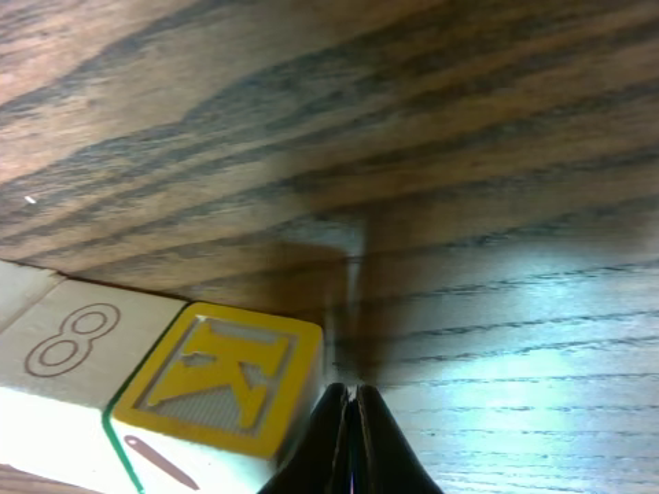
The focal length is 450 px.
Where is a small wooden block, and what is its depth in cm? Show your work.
Position in the image: (221, 390)
Opposite edges: (127, 388), (294, 419)
Size in the image = √((294 - 127)² + (419 - 388)²) = 170 px
Physical size ≈ 3.0 cm
Depth = focal length × physical size / size in the image = 450 × 3.0 / 170 = 7.9 cm
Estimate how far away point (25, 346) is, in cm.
8.4
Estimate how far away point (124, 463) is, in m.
0.080
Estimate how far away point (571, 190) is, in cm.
6.4
